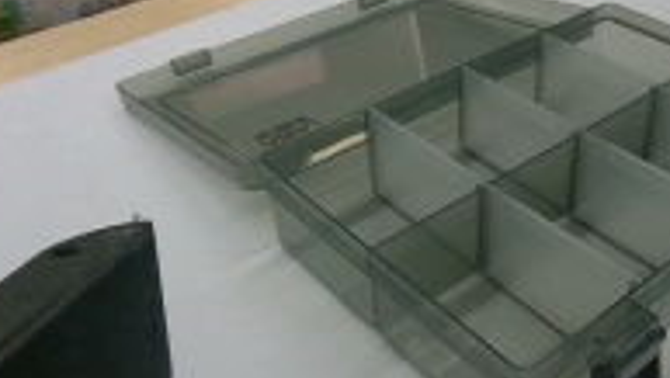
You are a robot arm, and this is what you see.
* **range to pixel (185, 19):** 500 millimeters
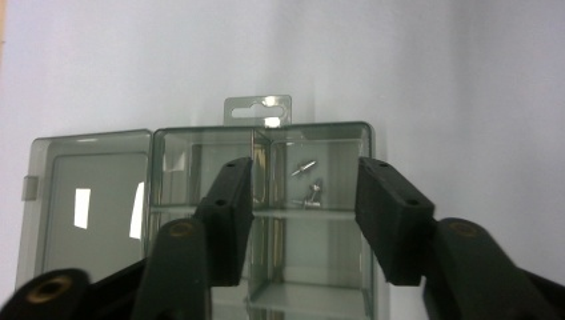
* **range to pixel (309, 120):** 198 millimeters
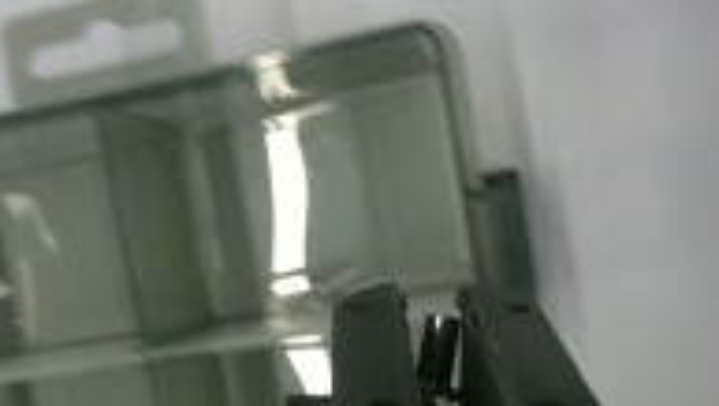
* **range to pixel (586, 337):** 173 millimeters
